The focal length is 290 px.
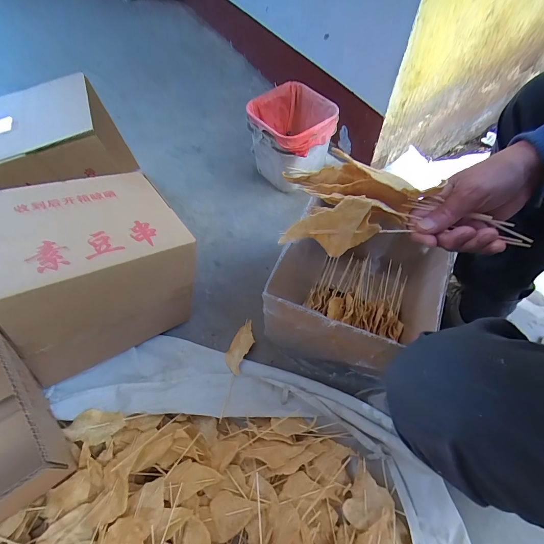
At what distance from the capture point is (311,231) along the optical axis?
30.0 cm

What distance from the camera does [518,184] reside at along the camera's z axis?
0.934ft

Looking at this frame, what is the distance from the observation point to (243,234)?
82.0 cm

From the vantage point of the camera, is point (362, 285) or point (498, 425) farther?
point (362, 285)

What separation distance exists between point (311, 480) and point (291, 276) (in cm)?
37.9

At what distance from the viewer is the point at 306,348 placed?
0.55 metres

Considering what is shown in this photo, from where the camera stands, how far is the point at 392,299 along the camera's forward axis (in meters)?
0.63

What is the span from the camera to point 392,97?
694 millimetres

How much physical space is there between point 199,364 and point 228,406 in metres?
0.11

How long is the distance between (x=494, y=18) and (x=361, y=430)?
0.95 m

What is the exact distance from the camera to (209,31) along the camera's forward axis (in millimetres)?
1229

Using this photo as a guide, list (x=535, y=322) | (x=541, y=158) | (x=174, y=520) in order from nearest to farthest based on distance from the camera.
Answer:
(x=541, y=158) < (x=174, y=520) < (x=535, y=322)

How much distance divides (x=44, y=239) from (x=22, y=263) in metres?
0.05

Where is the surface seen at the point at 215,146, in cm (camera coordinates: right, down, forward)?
(-19.8, -43.8, 100.0)

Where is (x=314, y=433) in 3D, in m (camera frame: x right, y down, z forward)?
(0.080, 0.306, 0.544)

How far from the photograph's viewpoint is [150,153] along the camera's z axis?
99.6 cm

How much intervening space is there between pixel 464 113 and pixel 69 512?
132.3 cm

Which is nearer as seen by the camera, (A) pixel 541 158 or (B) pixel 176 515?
(A) pixel 541 158

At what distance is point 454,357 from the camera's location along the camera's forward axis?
7.73 inches

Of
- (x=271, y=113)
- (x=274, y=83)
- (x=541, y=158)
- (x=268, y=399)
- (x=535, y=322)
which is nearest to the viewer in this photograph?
(x=541, y=158)

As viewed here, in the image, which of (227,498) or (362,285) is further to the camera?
(362,285)

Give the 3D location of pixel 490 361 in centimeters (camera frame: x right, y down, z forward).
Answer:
(14.1, 5.8, 18.6)

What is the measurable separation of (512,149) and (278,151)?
1.789 feet
